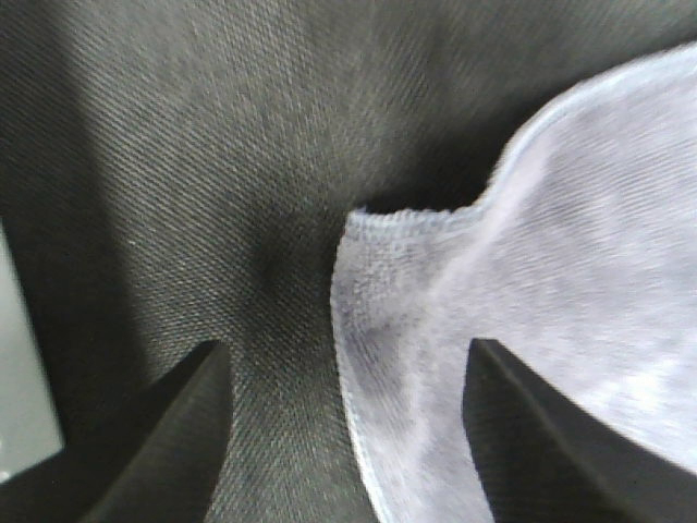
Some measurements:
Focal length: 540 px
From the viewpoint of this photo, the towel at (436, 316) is 6.0in away.
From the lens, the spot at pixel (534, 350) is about 5.9in away.
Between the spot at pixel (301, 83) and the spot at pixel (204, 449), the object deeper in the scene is the spot at pixel (301, 83).
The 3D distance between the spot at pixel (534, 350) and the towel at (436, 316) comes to 1.1in.
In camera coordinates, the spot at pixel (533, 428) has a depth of 3.3in.
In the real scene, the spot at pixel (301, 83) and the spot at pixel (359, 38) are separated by 0.8in, point to point.
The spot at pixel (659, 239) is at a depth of 5.7in.
